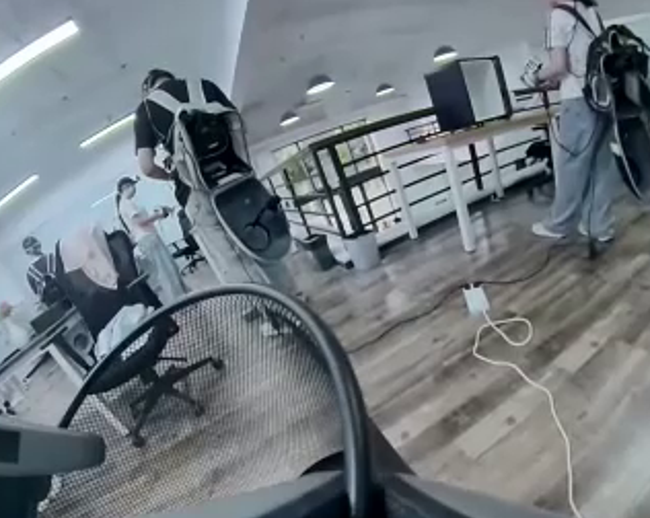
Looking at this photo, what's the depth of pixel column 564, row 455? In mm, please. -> About 571 mm.
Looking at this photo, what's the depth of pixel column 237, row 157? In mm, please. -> About 1609 mm.
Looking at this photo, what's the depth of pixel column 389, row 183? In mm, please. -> About 2817 mm.
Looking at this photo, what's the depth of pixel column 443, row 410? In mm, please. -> About 912 mm.
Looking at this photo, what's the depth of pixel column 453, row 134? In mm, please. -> About 1877 mm.
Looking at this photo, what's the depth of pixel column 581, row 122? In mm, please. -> About 1263 mm.
